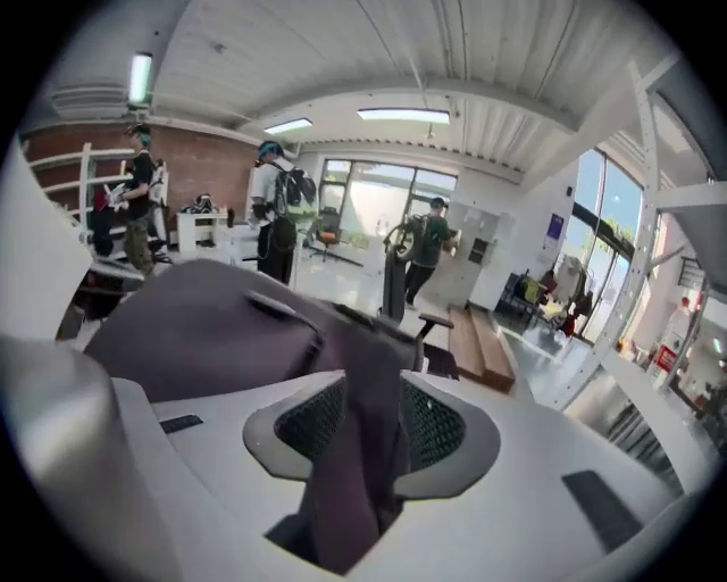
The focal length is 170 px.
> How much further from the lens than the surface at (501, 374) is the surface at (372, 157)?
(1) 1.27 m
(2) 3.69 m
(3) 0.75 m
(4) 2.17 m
4
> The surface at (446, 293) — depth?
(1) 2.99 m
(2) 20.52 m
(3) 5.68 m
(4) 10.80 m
1
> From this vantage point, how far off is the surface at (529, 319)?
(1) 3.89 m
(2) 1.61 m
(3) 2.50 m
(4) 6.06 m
3
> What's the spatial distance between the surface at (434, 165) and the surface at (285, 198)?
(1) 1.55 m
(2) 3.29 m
2
